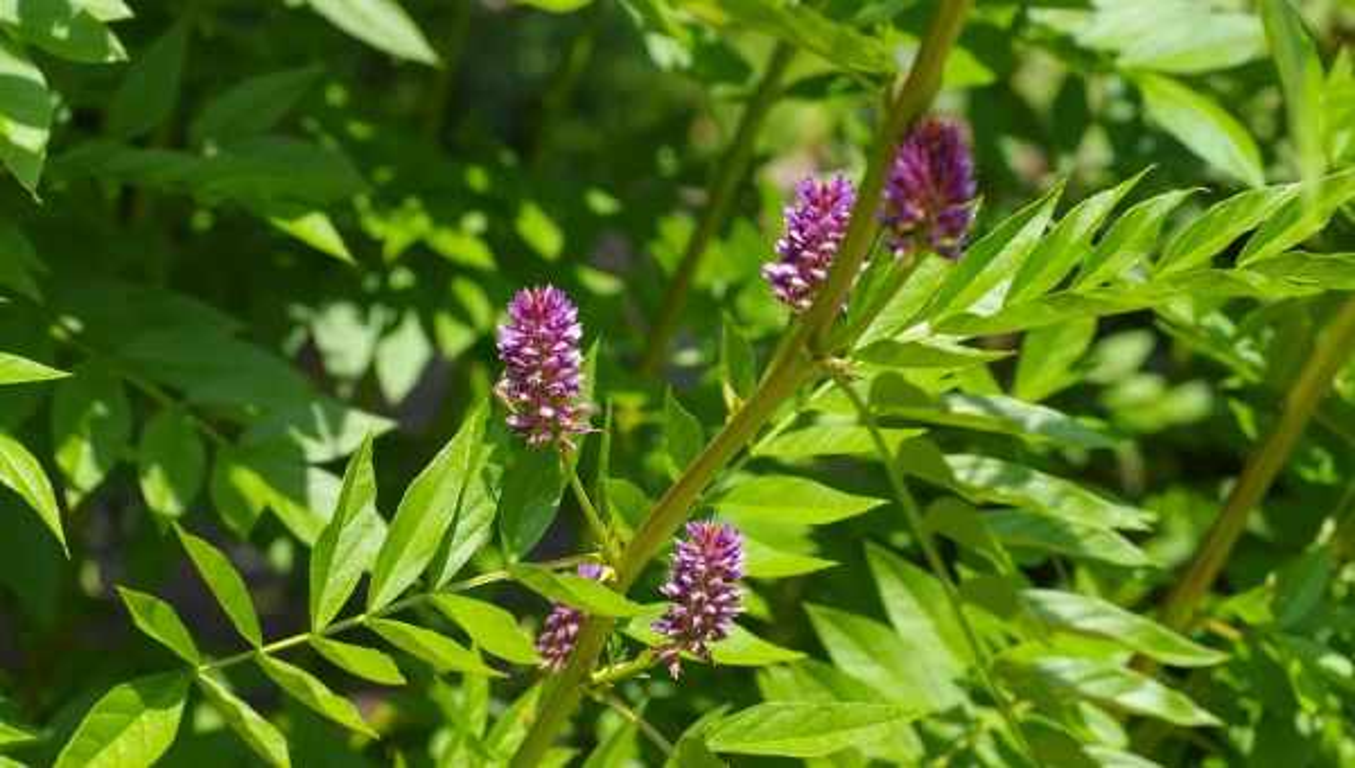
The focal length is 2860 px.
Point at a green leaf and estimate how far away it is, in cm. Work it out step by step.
Location: (983, 414)
Edges: (870, 391), (1114, 441)
Span in pixels = √((1114 - 870)² + (441 - 391)²) = 249 px
Actual span ≈ 6.5 cm
Distance = focal length × actual span / span in pixels = 2860 × 6.5 / 249 = 74.7 cm
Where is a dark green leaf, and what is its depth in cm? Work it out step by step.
Location: (805, 728)
Edges: (707, 737), (915, 714)
Span in pixels = √((915 - 707)² + (737 - 714)²) = 209 px
Actual span ≈ 5.6 cm
Distance = focal length × actual span / span in pixels = 2860 × 5.6 / 209 = 76.6 cm
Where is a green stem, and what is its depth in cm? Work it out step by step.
Location: (378, 615)
Edges: (197, 669), (590, 556)
Span in pixels = √((590 - 197)² + (669 - 556)²) = 409 px
Actual span ≈ 10.9 cm
Distance = focal length × actual span / span in pixels = 2860 × 10.9 / 409 = 76.2 cm
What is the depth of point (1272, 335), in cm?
101.6
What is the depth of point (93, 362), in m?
0.988
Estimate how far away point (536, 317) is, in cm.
73.6
